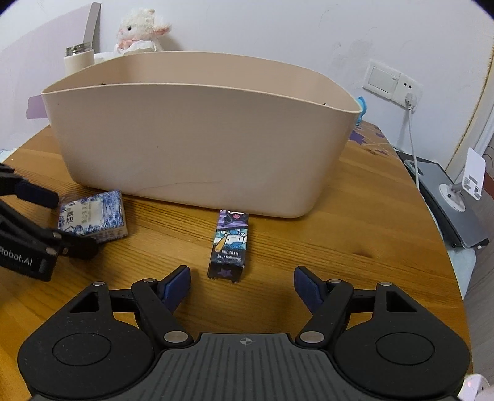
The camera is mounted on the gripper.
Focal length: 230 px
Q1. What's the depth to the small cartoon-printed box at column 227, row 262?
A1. Depth: 0.154 metres.

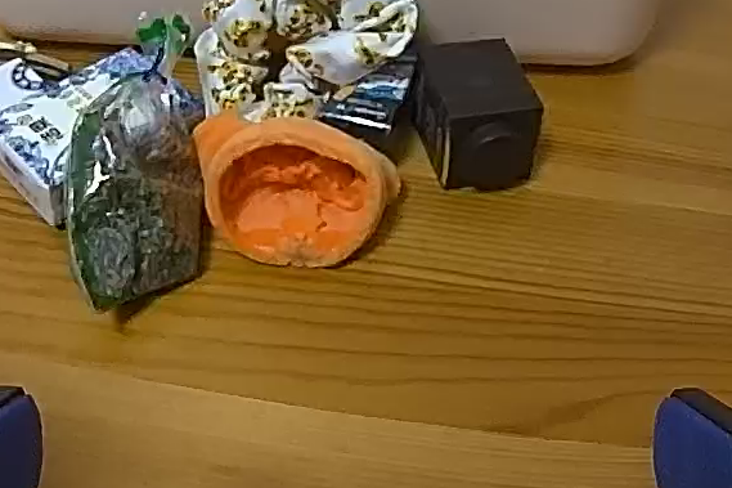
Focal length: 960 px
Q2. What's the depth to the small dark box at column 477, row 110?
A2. Depth: 0.306 metres.

